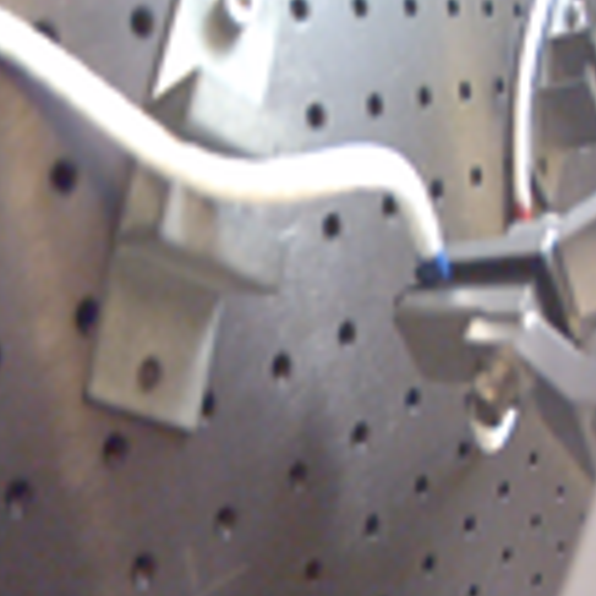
Q: distance from camera to the surface at column 243, row 544? A rough figure will do.
A: Approx. 0.15 m.
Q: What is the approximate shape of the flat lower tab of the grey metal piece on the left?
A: Roughly rectangular.
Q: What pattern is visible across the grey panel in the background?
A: The panel has a regular pattern of small dark holes.
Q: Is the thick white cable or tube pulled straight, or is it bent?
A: It is bent.
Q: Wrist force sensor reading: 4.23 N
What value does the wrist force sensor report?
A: The wrist force sensor reports 4.23 N.
Q: Camera-to-grey bracket at column 188, row 243 range? A rough figure will do.
A: Approx. 0.11 m.
